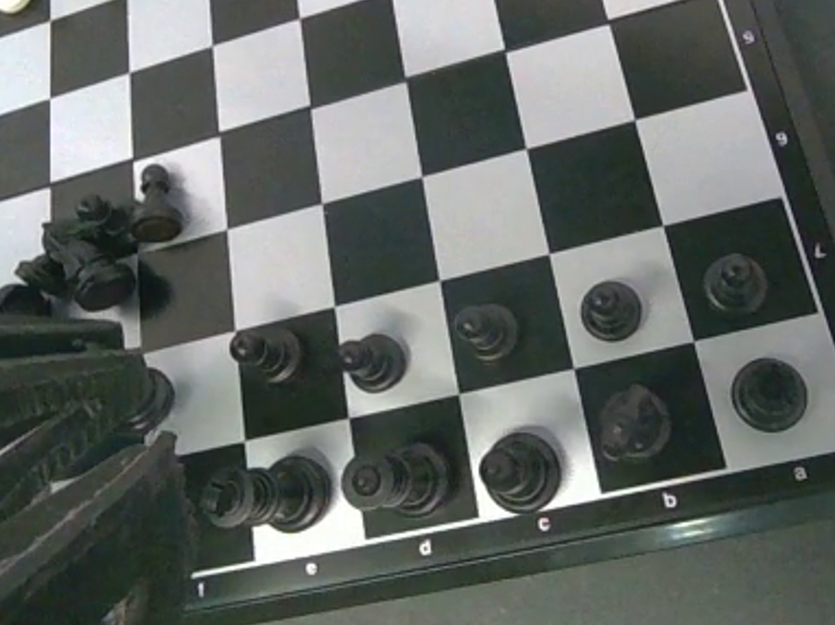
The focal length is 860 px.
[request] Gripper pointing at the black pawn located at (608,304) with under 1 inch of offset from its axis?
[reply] no
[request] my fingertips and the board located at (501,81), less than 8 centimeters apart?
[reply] no
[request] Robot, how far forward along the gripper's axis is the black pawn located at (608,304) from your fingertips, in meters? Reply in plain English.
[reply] Depth-wise, along the approach, the black pawn located at (608,304) lies in front of the fingers by 0.103 meters.
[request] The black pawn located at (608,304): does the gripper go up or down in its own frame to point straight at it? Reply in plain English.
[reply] For pointing at the black pawn located at (608,304), the required vertical shift in the end effector's frame is down.
